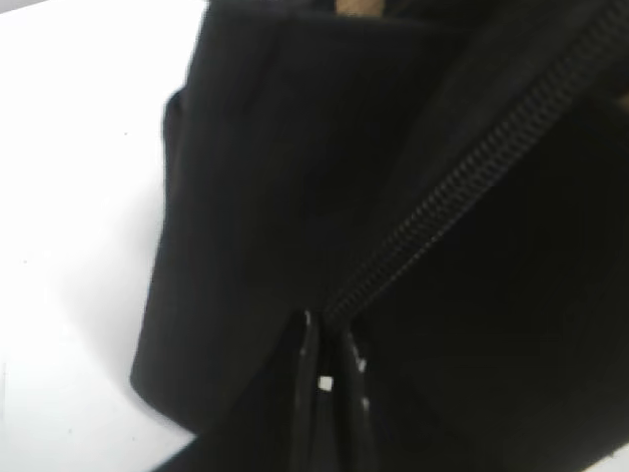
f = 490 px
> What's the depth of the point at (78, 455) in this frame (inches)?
That's 6.8 inches.
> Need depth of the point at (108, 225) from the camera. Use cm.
22.5 centimeters.
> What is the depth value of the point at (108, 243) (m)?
Somewhere near 0.221 meters.
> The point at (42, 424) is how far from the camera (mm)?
173 millimeters, roughly.
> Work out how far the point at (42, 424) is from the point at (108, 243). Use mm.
78 millimeters
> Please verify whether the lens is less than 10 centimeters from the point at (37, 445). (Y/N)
N
